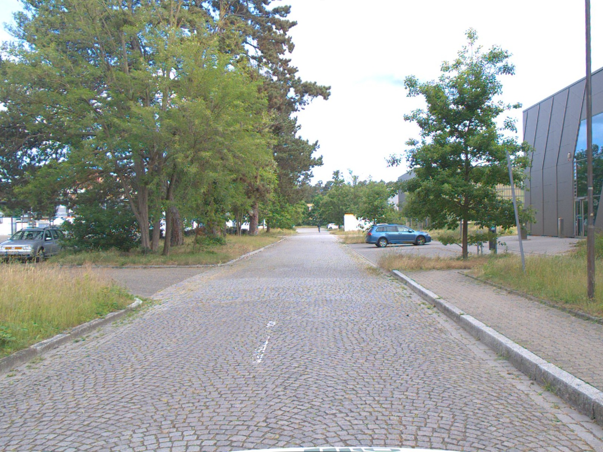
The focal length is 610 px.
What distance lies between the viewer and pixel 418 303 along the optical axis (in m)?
12.4

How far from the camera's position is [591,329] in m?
8.09

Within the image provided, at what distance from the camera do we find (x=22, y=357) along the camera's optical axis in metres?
7.68

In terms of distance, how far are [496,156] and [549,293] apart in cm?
934

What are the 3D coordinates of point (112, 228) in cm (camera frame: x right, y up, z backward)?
(-802, -12, -2617)

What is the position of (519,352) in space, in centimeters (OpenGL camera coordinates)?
(256, -142, -706)

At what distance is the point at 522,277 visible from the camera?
42.3ft

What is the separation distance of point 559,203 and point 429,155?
2785cm

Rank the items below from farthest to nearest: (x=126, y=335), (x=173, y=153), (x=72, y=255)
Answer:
(x=72, y=255)
(x=173, y=153)
(x=126, y=335)

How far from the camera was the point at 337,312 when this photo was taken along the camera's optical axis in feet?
35.3

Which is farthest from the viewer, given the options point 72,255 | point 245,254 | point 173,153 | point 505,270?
point 245,254

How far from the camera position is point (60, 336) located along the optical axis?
9.07m

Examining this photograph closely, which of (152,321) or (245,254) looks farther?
(245,254)

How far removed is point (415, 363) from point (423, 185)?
1513 cm

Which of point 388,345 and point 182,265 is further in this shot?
point 182,265

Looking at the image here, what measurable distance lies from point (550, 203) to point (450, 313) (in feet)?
123

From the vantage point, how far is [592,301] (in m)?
9.15

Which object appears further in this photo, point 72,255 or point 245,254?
point 245,254

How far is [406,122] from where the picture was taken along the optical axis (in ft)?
73.8

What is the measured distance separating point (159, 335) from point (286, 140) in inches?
1961

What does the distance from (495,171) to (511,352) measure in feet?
43.3

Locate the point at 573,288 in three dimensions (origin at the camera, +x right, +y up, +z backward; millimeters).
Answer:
(4844, -1058, -10715)

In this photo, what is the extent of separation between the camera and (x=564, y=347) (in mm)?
7085
